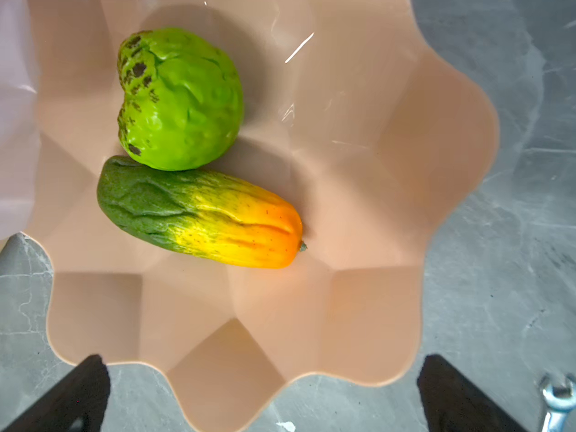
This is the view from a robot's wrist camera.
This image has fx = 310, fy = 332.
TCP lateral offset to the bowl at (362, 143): right by 0.054 m
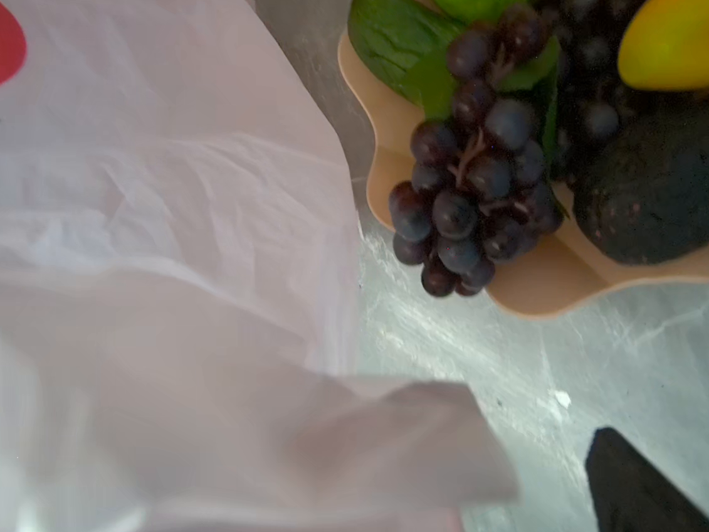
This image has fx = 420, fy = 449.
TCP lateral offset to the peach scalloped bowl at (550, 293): right by 0.074 m
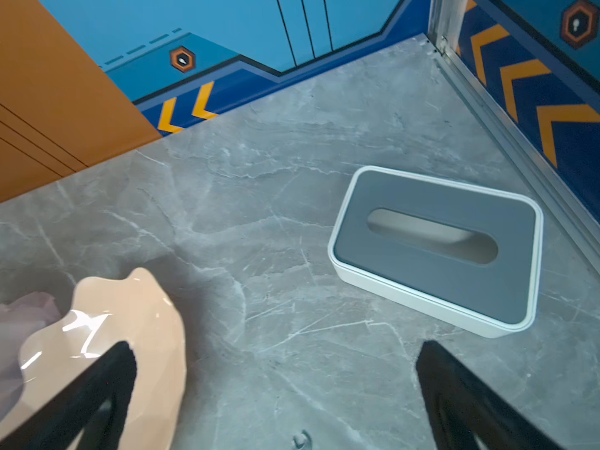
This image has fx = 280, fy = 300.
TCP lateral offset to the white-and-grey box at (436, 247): right by 0.158 m
